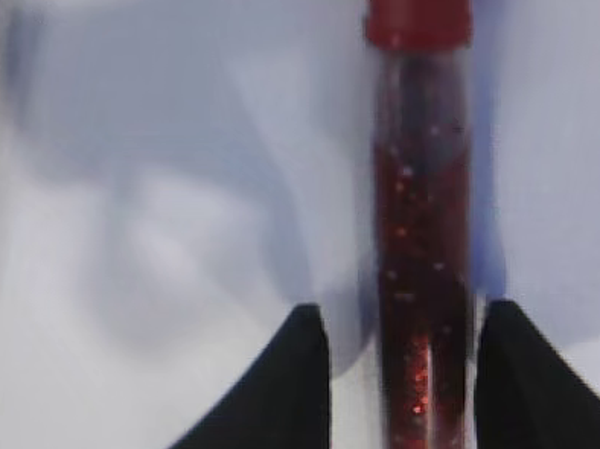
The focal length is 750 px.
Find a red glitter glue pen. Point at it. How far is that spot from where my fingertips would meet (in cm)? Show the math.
Where the fingertips would meet: pixel (399, 325), depth ≈ 12.1 cm
Red glitter glue pen: pixel (419, 22), depth ≈ 9.1 cm
Forward = object depth - fingertip depth = 9.1 - 12.1 = -3.0 cm
Right of the fingertips ≈ 0.3 cm
Down from the fingertips ≈ -4.3 cm
Total distance = √(forward² + right² + down²) = √((-3.0)² + 0.3² + (-4.3)²) = 5.3 cm
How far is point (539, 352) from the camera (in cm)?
9.9
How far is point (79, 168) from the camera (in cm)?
11.5
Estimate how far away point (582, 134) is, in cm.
10.8
